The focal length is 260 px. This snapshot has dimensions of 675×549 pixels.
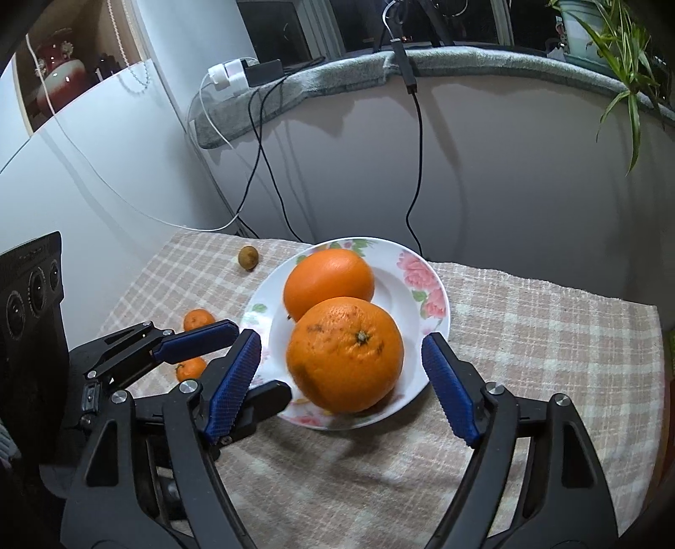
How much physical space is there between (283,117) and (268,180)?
0.157 meters

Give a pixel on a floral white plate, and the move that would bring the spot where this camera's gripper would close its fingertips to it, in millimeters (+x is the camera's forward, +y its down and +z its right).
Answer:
(415, 325), offset (65, 9, 58)

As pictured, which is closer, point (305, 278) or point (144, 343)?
point (144, 343)

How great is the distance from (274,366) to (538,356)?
0.222m

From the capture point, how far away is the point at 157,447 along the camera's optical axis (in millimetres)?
59

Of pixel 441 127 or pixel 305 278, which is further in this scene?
pixel 441 127

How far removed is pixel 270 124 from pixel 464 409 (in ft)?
1.472

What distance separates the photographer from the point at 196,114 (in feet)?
1.380

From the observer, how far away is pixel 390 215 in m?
0.421

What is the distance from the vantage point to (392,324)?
153 mm

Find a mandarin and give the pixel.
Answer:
(198, 319)

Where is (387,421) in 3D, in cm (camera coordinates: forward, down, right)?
(16.6, 11.4, 3.6)

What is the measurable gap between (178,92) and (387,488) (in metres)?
0.716

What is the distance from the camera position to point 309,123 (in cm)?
35.1

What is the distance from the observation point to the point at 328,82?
275 mm

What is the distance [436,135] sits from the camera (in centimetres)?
28.6

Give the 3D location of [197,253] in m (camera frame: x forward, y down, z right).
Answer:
(0.397, -0.023, -0.244)

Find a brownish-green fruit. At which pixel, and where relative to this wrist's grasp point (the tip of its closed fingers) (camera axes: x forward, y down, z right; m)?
(248, 257), offset (0.187, -0.049, -0.117)

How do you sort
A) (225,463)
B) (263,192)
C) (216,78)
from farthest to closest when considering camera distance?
(263,192) > (216,78) > (225,463)

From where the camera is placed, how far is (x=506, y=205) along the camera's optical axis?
0.306 m
